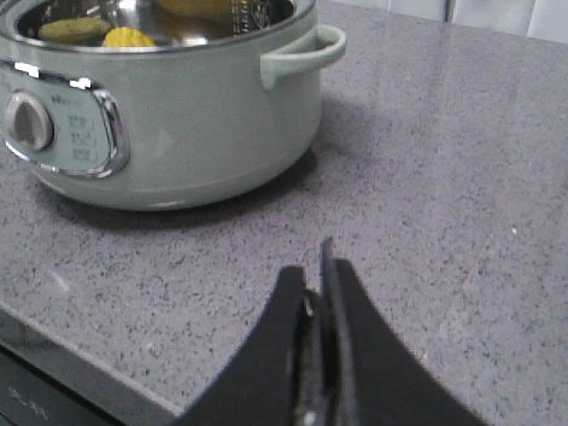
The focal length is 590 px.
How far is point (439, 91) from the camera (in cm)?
62.0
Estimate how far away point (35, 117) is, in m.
0.373
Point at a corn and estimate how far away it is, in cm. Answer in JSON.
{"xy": [121, 36], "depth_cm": 49.8}
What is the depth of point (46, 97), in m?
0.366
